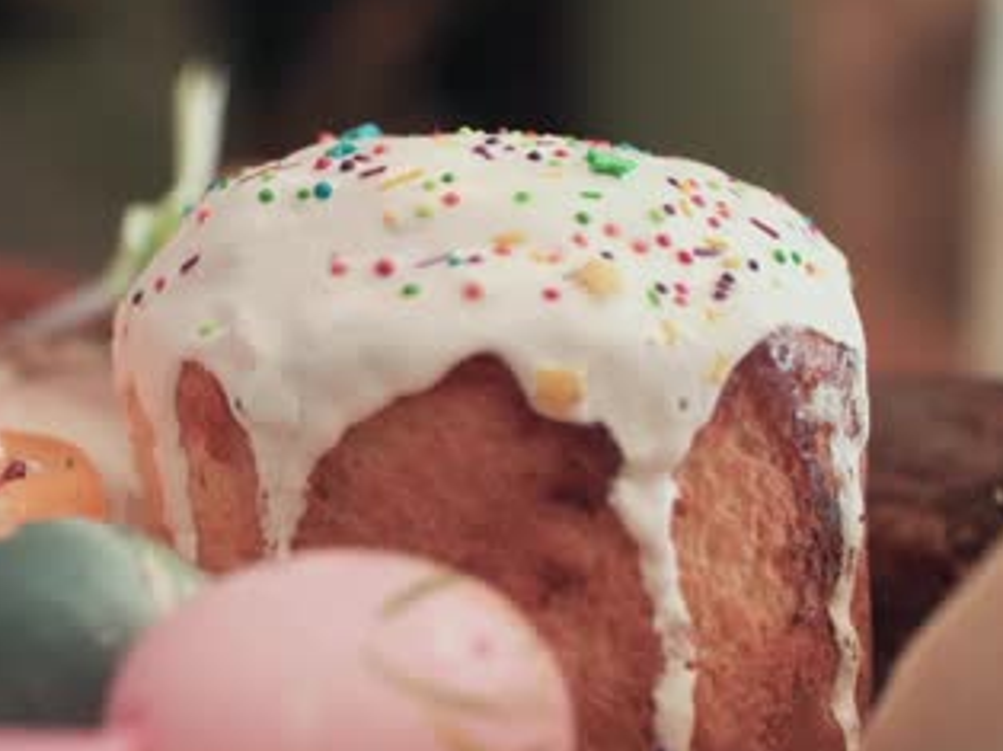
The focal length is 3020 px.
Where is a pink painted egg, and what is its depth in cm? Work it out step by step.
Location: (346, 733)
Opposite edges: (110, 720), (573, 736)
Apparent size = sqrt((573 - 110)^2 + (736 - 720)^2) = 463 px
Actual size ≈ 5.5 cm
Depth = focal length * actual size / apparent size = 3020 * 5.5 / 463 = 35.9 cm
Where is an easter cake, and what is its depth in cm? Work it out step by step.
Location: (544, 442)
Opposite edges: (212, 186), (864, 685)
Apparent size = sqrt((864 - 212)^2 + (685 - 186)^2) = 821 px
Actual size ≈ 11.7 cm
Depth = focal length * actual size / apparent size = 3020 * 11.7 / 821 = 43.0 cm
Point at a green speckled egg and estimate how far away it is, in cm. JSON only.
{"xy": [49, 656], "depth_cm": 37.5}
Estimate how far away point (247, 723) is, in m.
0.355
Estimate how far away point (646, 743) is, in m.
0.433
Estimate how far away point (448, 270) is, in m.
0.426
